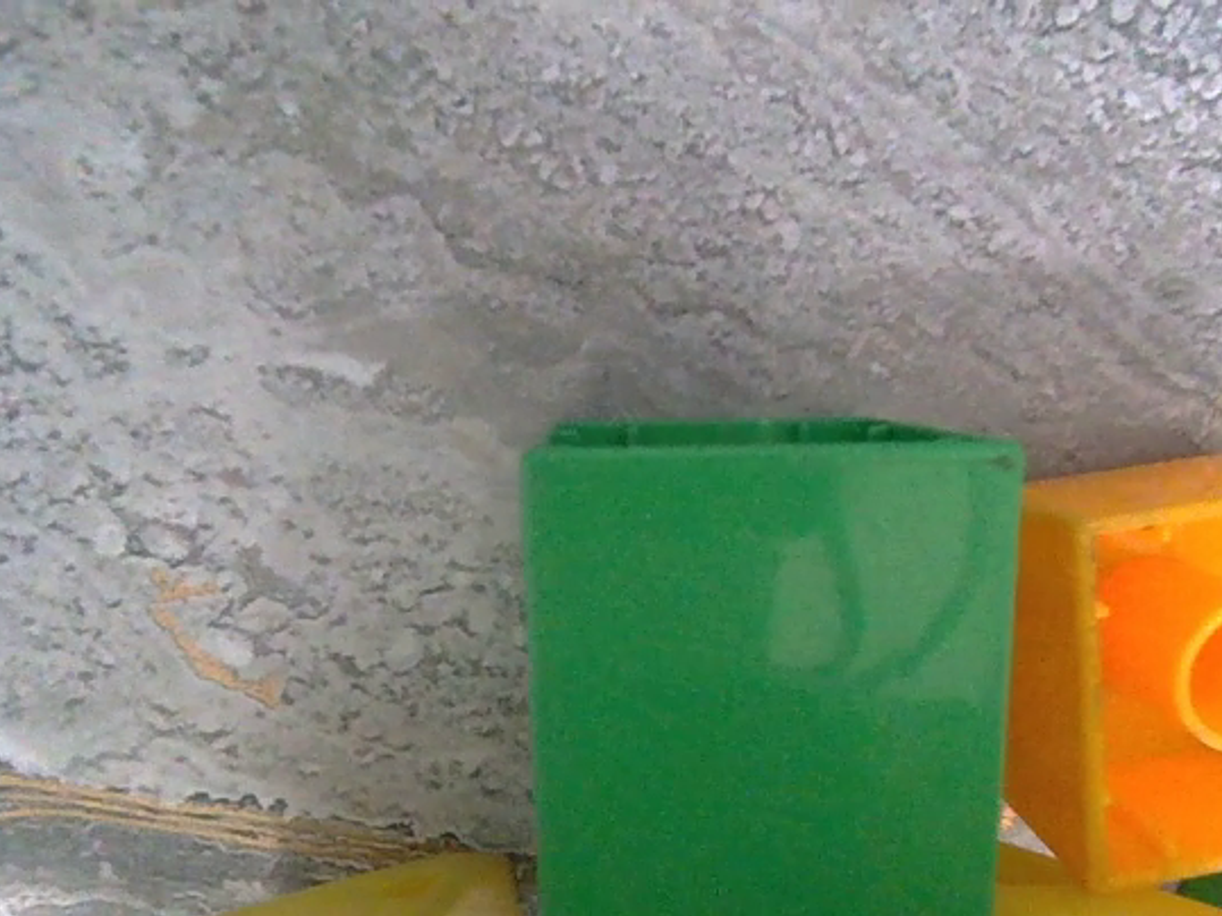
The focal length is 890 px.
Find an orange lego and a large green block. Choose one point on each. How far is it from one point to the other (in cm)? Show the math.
Orange lego: pixel (1204, 685), depth ≈ 7.6 cm
Large green block: pixel (771, 599), depth ≈ 5.7 cm
Gap in the image plane ≈ 4.0 cm
Depth gap = 7.6 - 5.7 = 1.9 cm
Total distance = √(gap in the image plane² + depth gap²) = √(4.0² + 1.9²) = 4.4 cm
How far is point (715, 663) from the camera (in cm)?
5.8
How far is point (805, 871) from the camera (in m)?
0.060
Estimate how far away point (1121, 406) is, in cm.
8.9
